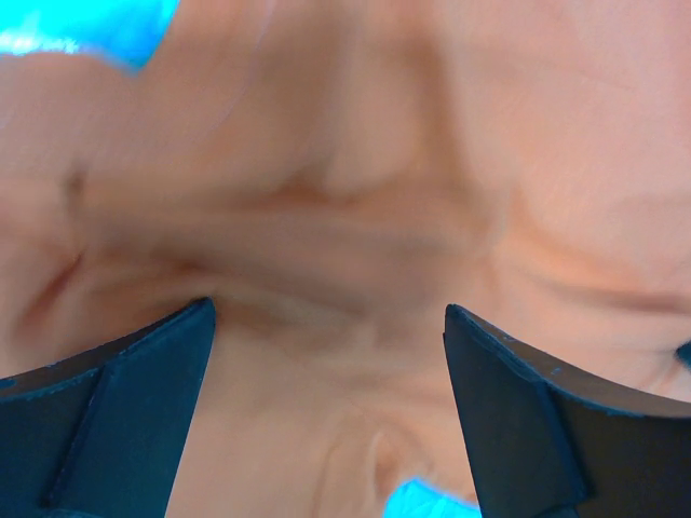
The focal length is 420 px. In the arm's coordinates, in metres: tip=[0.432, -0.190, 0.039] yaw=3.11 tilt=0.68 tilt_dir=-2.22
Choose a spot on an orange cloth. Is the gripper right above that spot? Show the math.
Orange cloth: pixel (353, 173)
Spot straight below the gripper: (304, 287)
Error right in the image ≈ 0.020 m
Error up in the image ≈ 0.045 m
Image right, in the arm's axes = (cos(yaw), sin(yaw)) = (cos(3.11), sin(3.11)) = (-1.000, 0.032)
Image up, in the arm's axes = (-sin(yaw), cos(yaw)) = (-0.032, -1.000)
Move = error right × image right + error up × image up = 0.020 × (-1.000, 0.032) + 0.045 × (-0.032, -1.000) = (-0.021, -0.044) m
New position = tip + move = (0.432, -0.190) + (-0.021, -0.044) = (0.411, -0.234) m
Distance to move = √((-0.021)² + (-0.044)²) = 0.049 m
Lined up (within 0.02 m)? 0.049 ≥ 0.02, so no
